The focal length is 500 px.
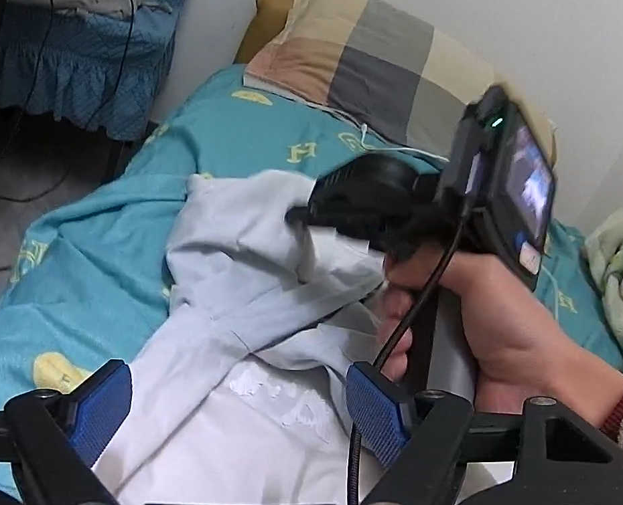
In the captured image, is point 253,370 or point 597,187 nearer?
point 253,370

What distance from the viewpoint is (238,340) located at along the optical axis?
332mm

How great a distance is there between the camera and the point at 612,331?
30.18 inches

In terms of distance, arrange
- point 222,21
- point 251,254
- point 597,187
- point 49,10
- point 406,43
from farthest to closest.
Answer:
point 597,187
point 222,21
point 406,43
point 49,10
point 251,254

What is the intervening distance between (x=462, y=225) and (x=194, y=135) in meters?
0.42

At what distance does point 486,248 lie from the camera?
245 mm

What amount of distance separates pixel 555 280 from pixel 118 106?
34.54 inches

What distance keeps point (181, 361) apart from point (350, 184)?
146mm

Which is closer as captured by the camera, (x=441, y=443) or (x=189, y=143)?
(x=441, y=443)

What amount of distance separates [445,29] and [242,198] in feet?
3.24

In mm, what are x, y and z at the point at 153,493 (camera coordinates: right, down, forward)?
(-75, 119, 217)

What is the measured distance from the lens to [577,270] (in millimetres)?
906

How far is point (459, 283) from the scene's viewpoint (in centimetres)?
24.7

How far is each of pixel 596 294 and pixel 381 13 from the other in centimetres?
73.5

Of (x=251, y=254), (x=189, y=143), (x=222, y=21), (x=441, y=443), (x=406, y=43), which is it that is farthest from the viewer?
(x=222, y=21)

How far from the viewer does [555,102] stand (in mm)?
1240

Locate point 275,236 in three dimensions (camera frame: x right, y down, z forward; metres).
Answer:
(-0.028, -0.013, 0.395)

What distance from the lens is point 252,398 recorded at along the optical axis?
0.30 m

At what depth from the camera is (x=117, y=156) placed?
0.98m

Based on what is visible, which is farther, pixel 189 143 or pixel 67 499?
pixel 189 143

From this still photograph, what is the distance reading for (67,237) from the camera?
0.38 m

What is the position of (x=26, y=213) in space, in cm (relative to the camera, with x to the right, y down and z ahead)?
(-58.8, -8.3, 92.1)

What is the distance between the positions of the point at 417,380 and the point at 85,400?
7.59 inches
